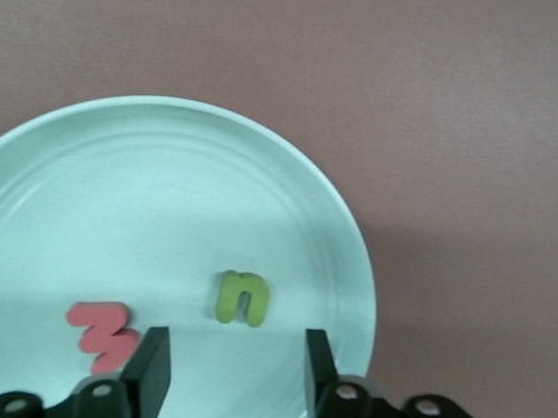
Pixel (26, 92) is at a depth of 19 centimetres.
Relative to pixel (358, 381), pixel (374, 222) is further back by 10 centimetres.
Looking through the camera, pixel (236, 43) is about 20 centimetres away.
